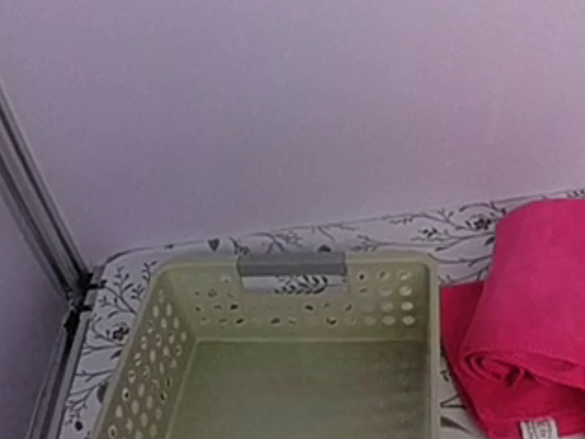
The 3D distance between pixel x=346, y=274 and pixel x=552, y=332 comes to 150 millimeters.
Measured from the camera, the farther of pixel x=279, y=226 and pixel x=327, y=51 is pixel x=279, y=226.
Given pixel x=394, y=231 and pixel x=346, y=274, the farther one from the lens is pixel x=394, y=231.
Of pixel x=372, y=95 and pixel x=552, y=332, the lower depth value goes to pixel x=552, y=332.
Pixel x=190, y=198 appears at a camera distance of 589 millimeters.
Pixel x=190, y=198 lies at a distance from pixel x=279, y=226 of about 90 millimeters.
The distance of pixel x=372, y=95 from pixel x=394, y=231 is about 131 millimeters.
